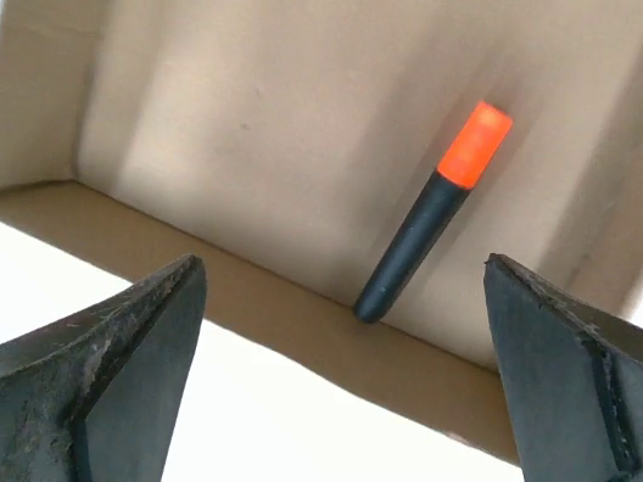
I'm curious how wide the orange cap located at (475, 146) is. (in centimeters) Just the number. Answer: 1.6
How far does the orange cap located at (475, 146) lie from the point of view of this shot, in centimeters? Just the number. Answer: 21.2
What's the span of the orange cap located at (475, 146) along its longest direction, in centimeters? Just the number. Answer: 3.5
